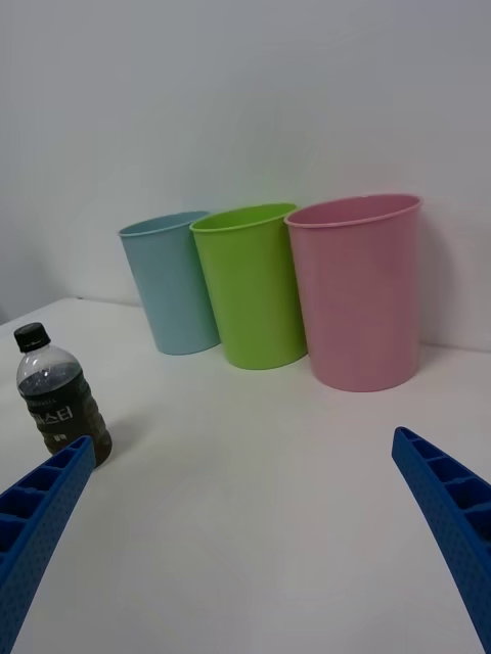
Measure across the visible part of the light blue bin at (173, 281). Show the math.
Real size ≈ 26.9 cm
Edge pixels: (162, 217), (182, 355)
Apparent size = sqrt((182 - 162)^2 + (355 - 217)^2) = 139 px
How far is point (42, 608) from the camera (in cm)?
33.3
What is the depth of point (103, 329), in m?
0.91
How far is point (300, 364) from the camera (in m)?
0.62
